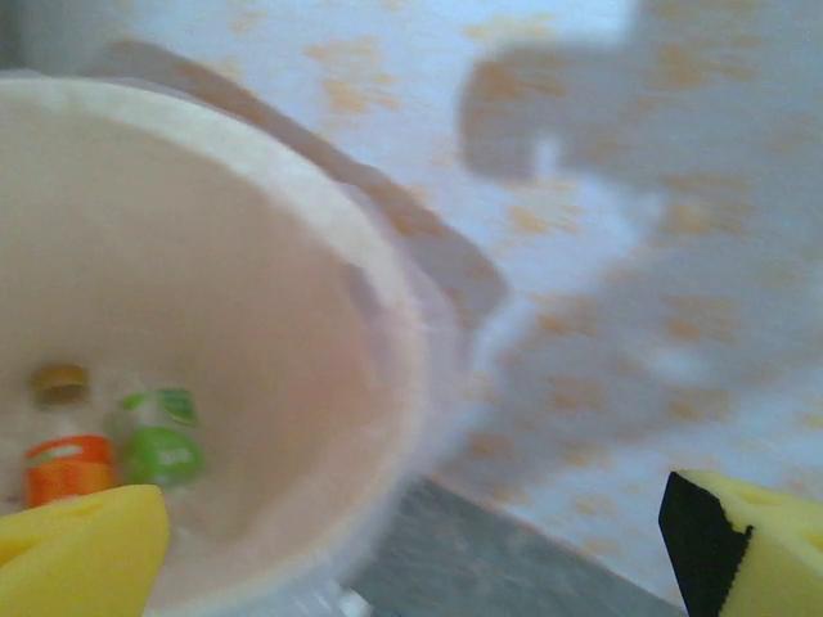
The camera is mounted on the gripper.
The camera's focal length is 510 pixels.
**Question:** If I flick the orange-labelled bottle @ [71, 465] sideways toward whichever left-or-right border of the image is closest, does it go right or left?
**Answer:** Left

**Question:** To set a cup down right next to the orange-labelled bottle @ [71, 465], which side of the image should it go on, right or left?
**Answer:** Left

